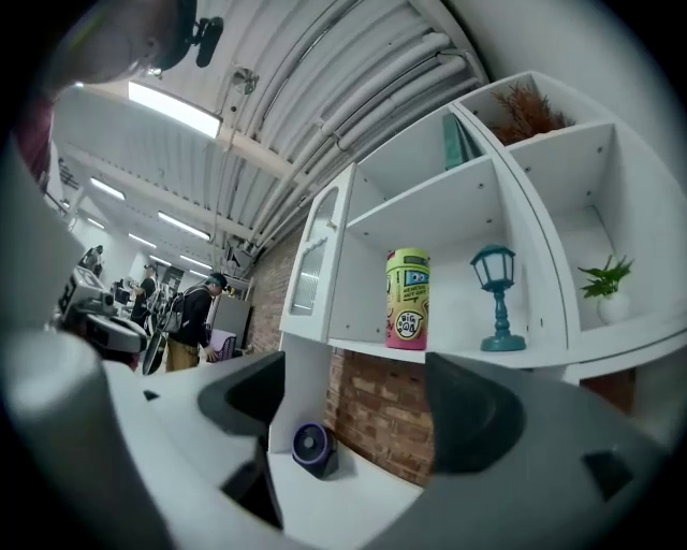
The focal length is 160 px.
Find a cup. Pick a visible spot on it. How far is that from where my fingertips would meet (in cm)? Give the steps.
Where the fingertips would meet: at (337, 349), depth ~ 10.7 cm
Cup: at (407, 300), depth ~ 25.0 cm
Ahead = object depth - fingertip depth = 25.0 - 10.7 = 14.3 cm
Right of the fingertips ~ 10.3 cm
Down from the fingertips ~ -1.0 cm
Total distance = sqrt(ahead**2 + right**2 + down**2) = sqrt(14.3**2 + 10.3**2 + (-1.0)**2) = 17.7 cm
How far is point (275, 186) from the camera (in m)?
1.95
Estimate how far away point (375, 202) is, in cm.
61.3
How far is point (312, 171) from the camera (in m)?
1.28
